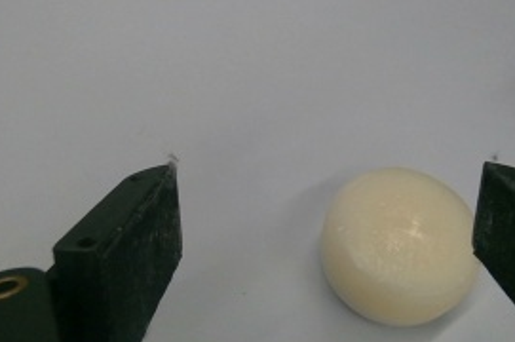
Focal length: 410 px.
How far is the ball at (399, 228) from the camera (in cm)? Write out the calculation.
Real size ≈ 6.5 cm
Edge pixels: (399, 168), (399, 325)
Size in the image = 325 - 168 = 157 px
Distance from the camera = focal length × real size / size in the image = 410 × 6.5 / 157 = 17.0 cm
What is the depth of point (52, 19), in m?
0.292
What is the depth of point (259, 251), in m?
0.192
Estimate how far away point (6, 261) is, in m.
0.183
